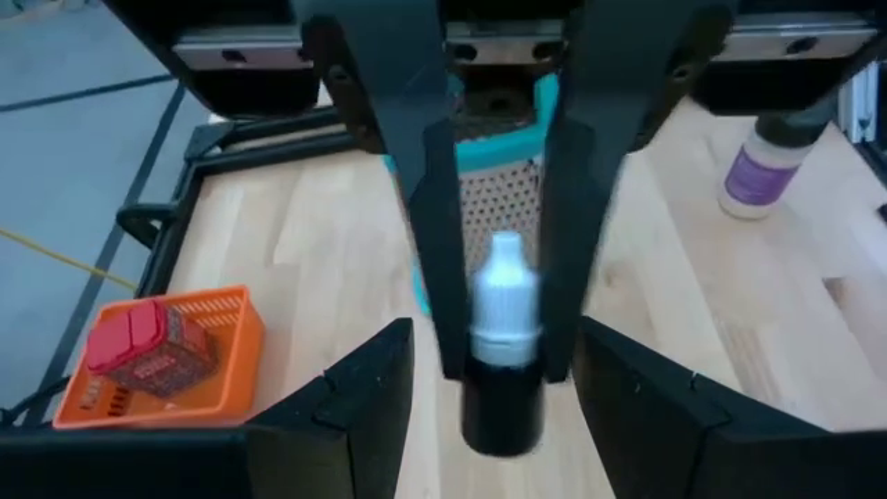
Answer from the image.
Prompt: In the gripper's own coordinates, how far up or down is the orange tray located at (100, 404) from its approach axis?
Response: Down: 202 mm.

Prompt: if the hand moves 300 mm straight ahead, does it still fall short of the orange tray
Reply YES or NO.
Response: NO.

Prompt: Which way to the orange tray from the tool tip, left or right?
Response: Left.

